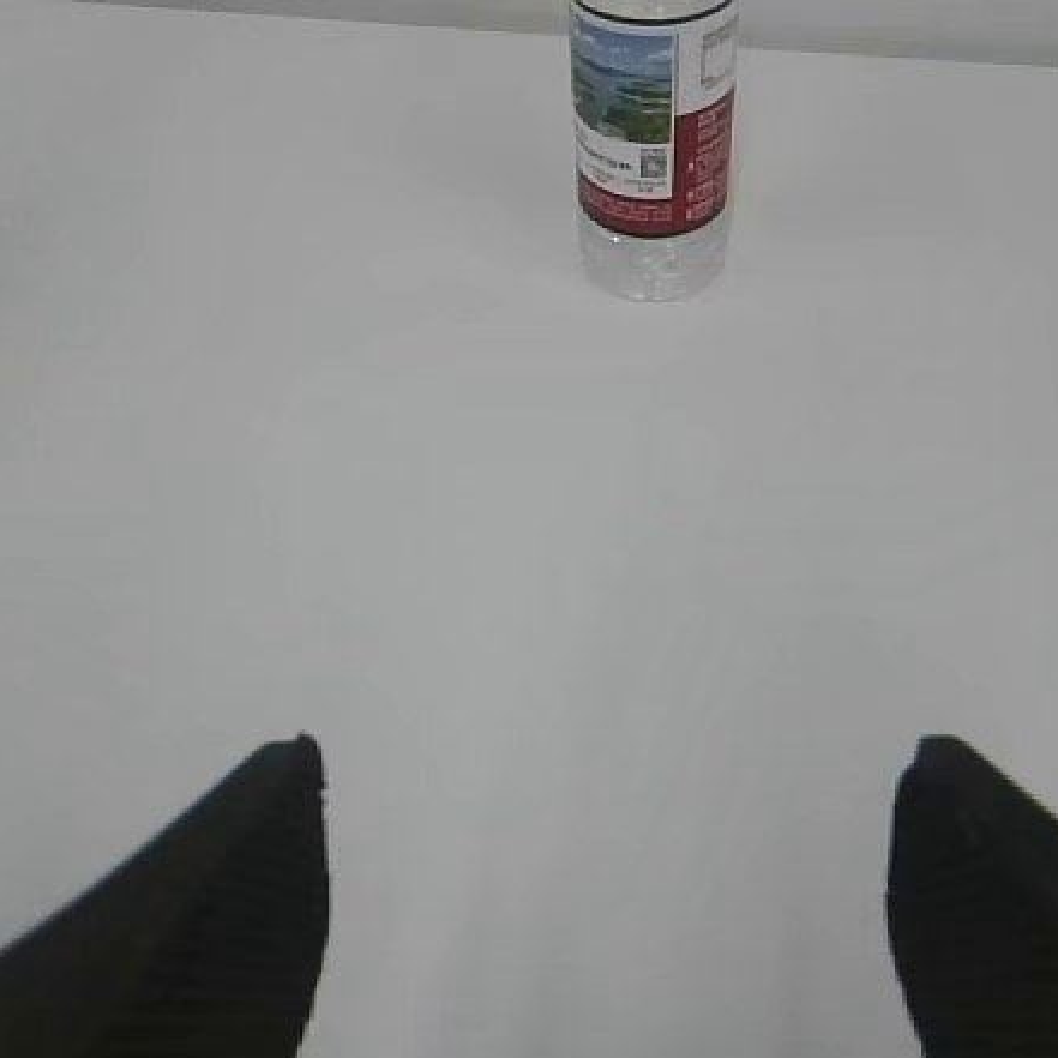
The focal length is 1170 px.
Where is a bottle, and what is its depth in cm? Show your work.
Pixel: (653, 61)
Opposite edges: (576, 149), (730, 149)
Size in the image = 730 - 576 = 154 px
Physical size ~ 5.9 cm
Distance from the camera = focal length * physical size / size in the image = 1170 * 5.9 / 154 = 44.8 cm
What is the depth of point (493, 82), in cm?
60.6
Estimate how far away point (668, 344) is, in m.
0.486
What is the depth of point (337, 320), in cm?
49.8
